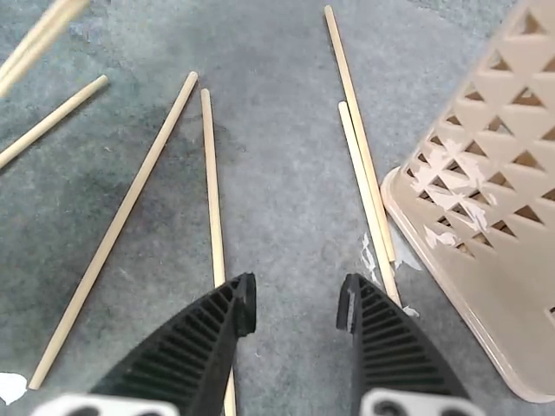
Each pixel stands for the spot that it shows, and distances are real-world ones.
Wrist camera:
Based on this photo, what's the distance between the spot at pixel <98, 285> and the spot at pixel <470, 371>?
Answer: About 19.6 cm
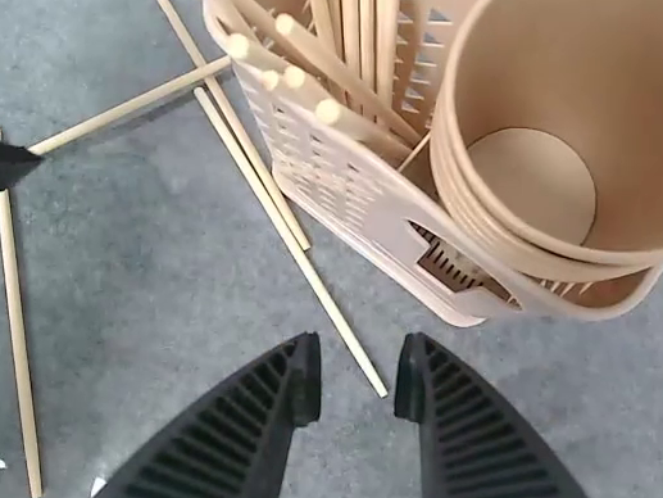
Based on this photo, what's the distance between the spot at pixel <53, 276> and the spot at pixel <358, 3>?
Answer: About 21.9 cm
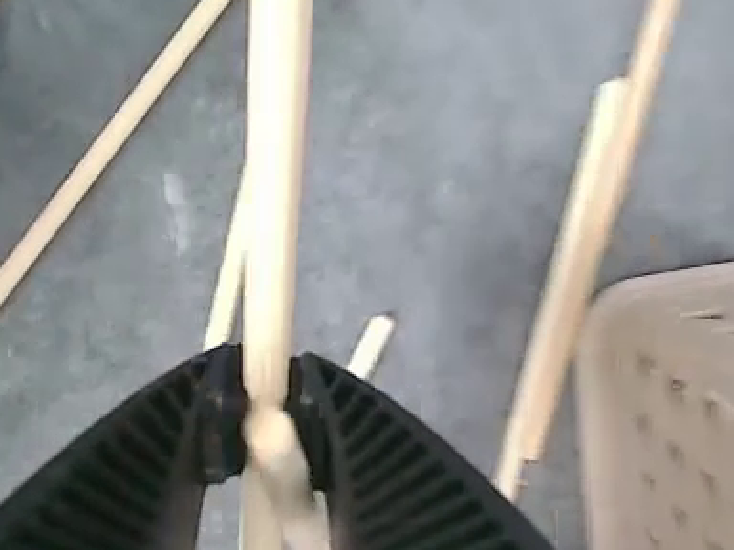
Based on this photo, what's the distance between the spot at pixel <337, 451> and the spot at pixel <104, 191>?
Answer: About 13.9 cm
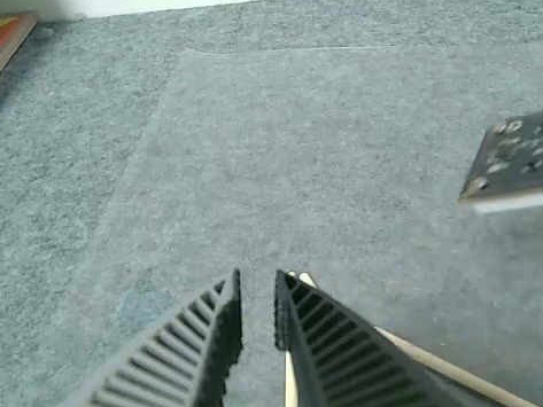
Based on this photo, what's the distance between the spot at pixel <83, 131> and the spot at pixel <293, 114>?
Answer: About 15.6 cm
